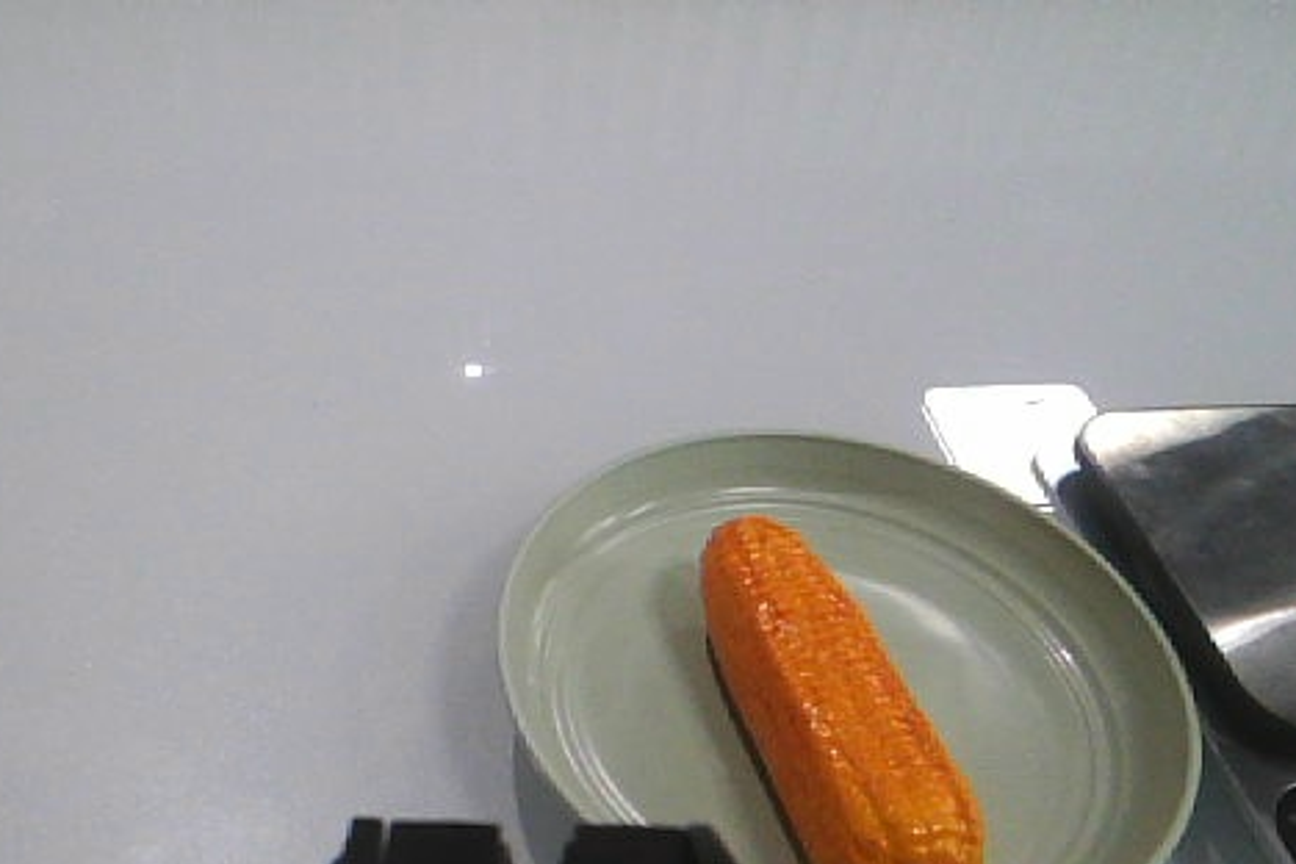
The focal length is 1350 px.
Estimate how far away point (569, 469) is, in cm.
48.4
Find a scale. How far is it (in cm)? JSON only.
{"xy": [1264, 524], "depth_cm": 42.7}
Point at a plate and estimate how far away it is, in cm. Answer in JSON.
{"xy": [1042, 666], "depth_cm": 41.9}
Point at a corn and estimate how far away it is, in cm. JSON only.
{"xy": [882, 810], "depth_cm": 33.6}
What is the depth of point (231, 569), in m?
0.44
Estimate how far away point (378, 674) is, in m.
0.41
